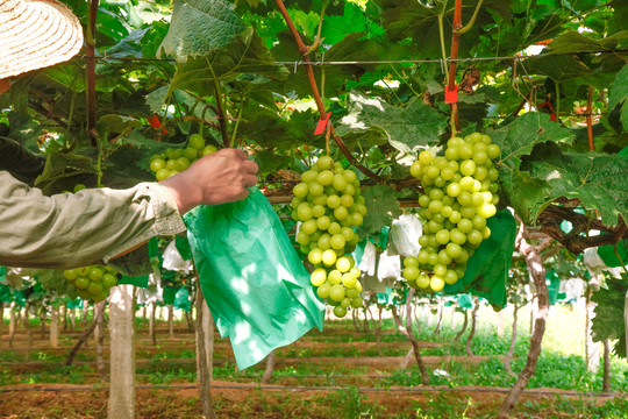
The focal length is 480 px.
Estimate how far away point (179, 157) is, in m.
1.671
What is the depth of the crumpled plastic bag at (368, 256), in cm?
424.6
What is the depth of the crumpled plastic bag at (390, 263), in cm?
460.9
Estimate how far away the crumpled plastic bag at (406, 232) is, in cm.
367.4
